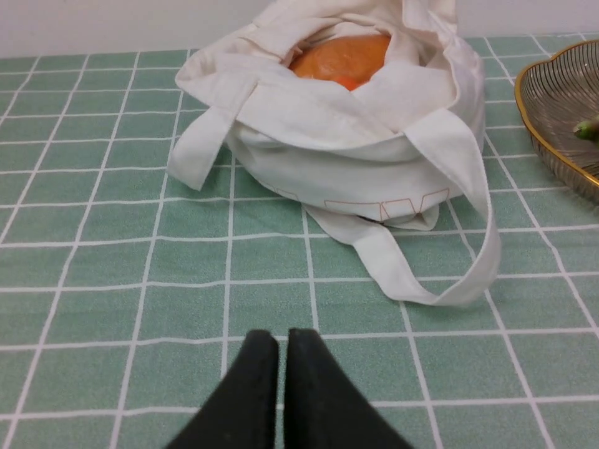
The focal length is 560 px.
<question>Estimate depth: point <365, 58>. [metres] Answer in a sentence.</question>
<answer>In this image, the depth of point <365, 58> is roughly 0.362 m.</answer>
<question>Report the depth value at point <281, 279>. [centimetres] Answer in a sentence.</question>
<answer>The range from the camera to point <281, 279> is 32.0 cm.</answer>
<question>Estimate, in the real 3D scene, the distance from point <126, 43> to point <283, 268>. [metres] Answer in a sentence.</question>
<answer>The estimated distance from point <283, 268> to point <126, 43> is 0.337 m.</answer>
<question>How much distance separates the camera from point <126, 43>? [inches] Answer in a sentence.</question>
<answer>The z-distance from the camera to point <126, 43> is 21.5 in.</answer>
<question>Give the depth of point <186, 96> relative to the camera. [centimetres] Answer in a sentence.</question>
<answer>From the viewpoint of this photo, point <186, 96> is 47.7 cm away.</answer>
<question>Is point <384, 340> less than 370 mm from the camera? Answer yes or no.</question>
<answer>Yes</answer>
